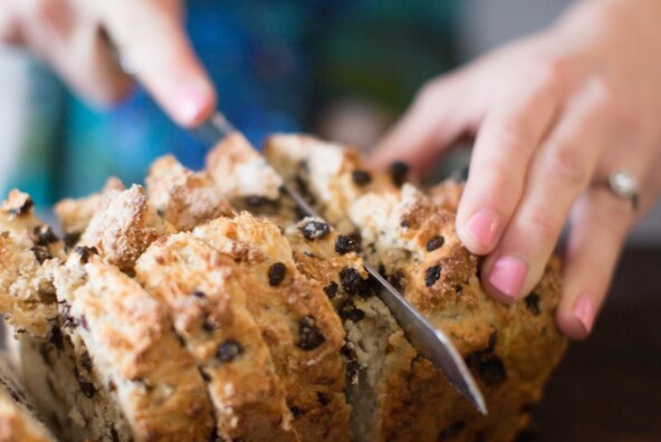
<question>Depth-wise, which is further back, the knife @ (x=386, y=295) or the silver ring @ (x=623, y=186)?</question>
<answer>The silver ring.</answer>
